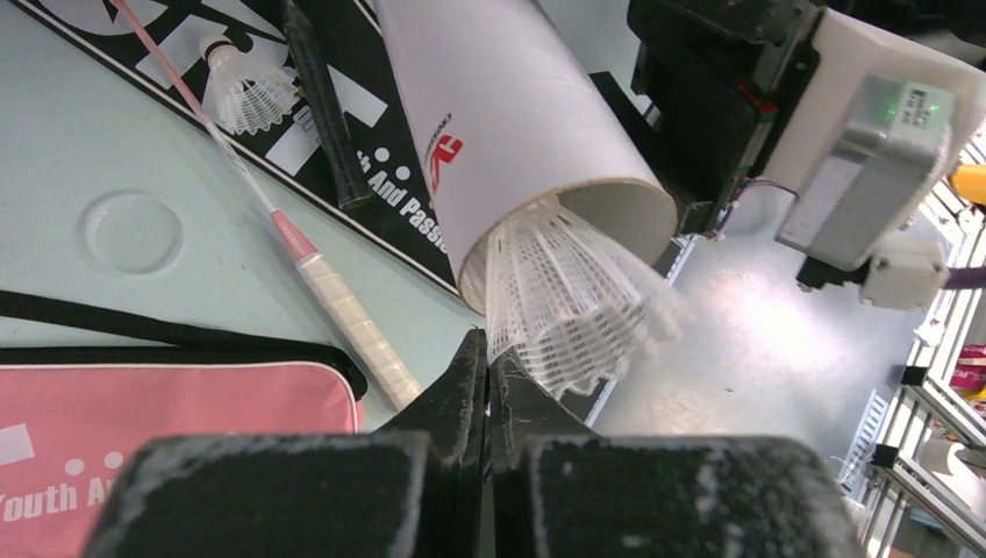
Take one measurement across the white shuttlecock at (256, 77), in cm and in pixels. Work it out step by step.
Physical span ≈ 5.7 cm
Endpoints: (214, 90), (282, 70)
Apparent span = √((282 - 214)² + (90 - 70)²) = 71 px
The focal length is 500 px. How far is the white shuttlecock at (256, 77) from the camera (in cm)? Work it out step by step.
Distance = focal length × physical span / apparent span = 500 × 5.7 / 71 = 40.1 cm
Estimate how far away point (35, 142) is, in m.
0.378
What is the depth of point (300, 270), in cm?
41.3
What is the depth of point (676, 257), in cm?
56.8
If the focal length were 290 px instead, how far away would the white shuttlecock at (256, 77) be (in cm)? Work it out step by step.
Distance = focal length × physical span / apparent span = 290 × 5.7 / 71 = 23.3 cm
